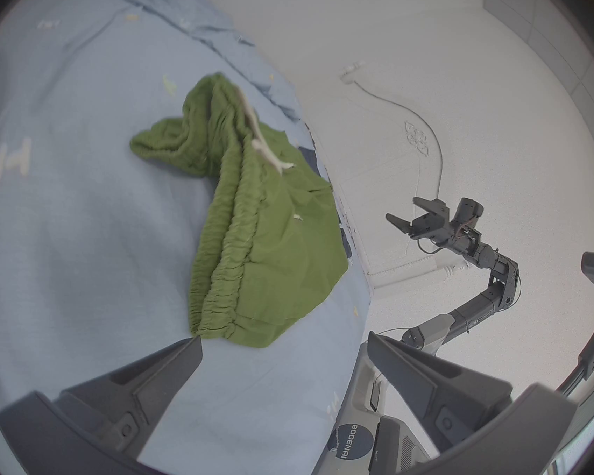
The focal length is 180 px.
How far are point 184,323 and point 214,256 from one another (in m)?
0.06

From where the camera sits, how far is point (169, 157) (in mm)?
124

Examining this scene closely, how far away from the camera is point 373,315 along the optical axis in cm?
85.1

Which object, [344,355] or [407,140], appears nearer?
[344,355]

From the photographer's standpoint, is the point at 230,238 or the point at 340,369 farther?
the point at 340,369

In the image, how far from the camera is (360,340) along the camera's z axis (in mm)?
487

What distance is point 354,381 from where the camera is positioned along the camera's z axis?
13.69 inches

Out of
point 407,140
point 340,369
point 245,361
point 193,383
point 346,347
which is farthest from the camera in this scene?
point 407,140

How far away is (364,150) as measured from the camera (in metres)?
0.94

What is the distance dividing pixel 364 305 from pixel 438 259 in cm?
48.9

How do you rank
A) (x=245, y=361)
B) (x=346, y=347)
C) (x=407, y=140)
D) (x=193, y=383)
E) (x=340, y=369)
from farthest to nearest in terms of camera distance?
1. (x=407, y=140)
2. (x=346, y=347)
3. (x=340, y=369)
4. (x=245, y=361)
5. (x=193, y=383)

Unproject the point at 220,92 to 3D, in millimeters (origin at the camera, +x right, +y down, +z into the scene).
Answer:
(-60, -121, 119)

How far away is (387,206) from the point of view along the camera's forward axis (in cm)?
89.8

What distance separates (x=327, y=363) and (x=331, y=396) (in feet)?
0.19

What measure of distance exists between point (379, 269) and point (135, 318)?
39.32 inches

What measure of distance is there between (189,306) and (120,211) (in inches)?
3.43

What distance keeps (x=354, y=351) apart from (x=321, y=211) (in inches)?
14.18

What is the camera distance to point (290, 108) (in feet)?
2.27

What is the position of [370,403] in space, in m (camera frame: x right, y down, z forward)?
(0.178, 0.379, 0.306)

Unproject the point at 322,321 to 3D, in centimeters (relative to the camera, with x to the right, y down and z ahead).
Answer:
(4.8, 15.0, 30.8)

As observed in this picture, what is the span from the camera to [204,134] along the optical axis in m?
0.14

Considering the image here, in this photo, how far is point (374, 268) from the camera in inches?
36.43

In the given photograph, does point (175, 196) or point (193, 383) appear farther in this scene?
point (175, 196)
